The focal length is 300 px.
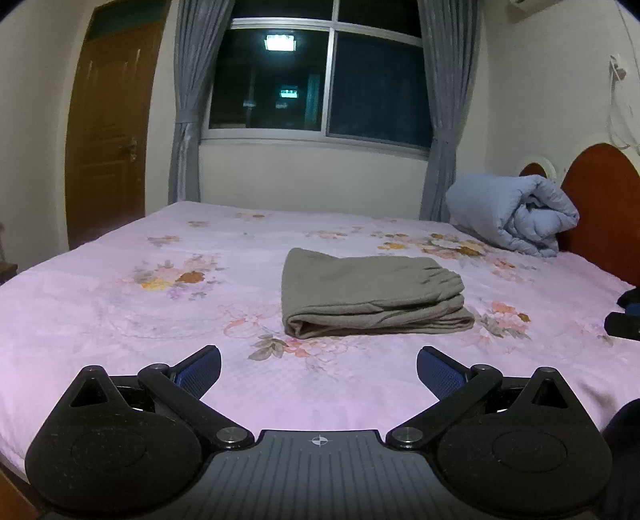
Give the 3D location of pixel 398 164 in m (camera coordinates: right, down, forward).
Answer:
(0.533, -0.774, 1.891)

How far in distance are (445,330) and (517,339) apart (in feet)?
0.42

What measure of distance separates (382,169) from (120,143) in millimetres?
1863

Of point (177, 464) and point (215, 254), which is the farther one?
point (215, 254)

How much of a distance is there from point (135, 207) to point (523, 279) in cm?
221.4

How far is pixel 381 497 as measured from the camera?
0.04 m

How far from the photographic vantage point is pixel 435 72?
61.74 inches

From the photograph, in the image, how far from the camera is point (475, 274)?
2.250 ft

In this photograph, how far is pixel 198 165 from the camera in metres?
1.76

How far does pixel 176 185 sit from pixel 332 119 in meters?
1.10

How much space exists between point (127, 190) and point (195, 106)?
77.1cm

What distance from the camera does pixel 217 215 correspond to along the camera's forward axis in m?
1.19

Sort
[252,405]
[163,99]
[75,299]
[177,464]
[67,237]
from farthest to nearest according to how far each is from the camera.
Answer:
[67,237], [163,99], [75,299], [252,405], [177,464]

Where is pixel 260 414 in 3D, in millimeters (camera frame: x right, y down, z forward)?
(-51, 116, 233)

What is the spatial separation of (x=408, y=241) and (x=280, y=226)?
0.45 metres

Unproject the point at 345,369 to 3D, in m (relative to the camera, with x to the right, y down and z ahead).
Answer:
(0.027, 0.097, 0.309)

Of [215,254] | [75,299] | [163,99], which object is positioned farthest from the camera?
[163,99]

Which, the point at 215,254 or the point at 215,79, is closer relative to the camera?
the point at 215,254

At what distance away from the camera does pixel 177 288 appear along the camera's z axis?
48.7 cm

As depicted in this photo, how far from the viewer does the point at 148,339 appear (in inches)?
12.77

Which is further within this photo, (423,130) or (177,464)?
(423,130)

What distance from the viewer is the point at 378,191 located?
192.4 centimetres

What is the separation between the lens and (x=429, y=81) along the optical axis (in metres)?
1.63
